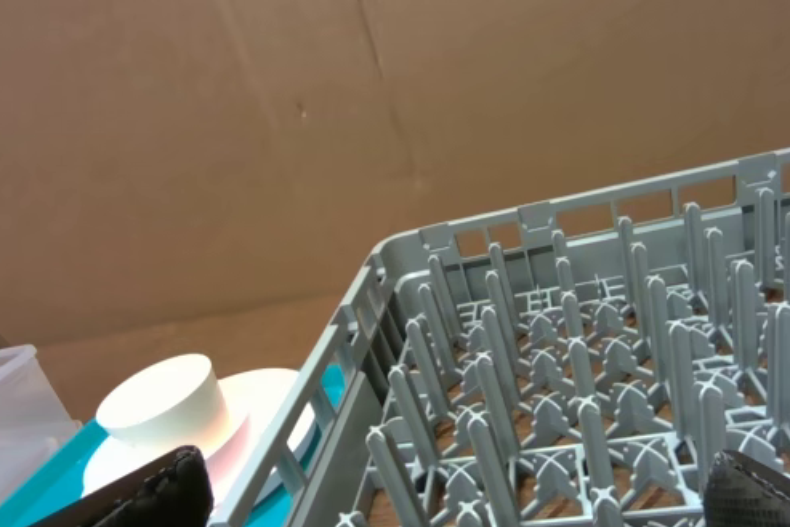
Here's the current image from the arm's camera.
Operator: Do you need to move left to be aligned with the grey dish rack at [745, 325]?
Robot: no
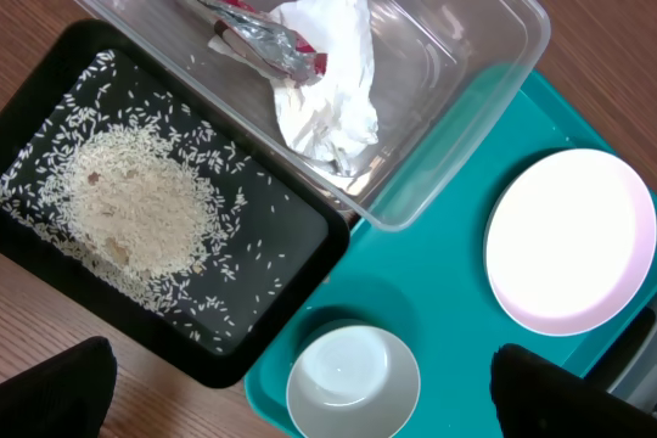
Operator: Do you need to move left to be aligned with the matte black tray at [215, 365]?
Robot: yes
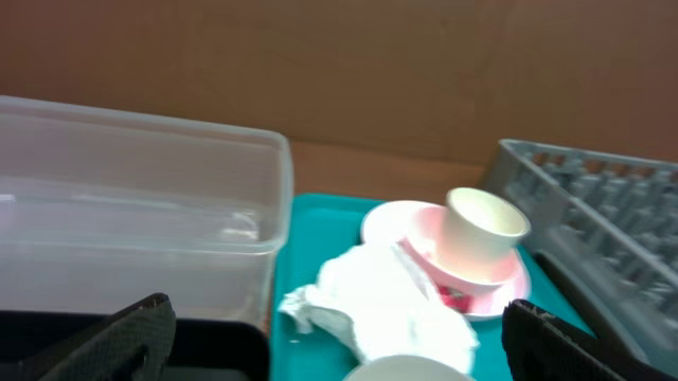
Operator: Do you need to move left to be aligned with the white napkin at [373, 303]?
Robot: no
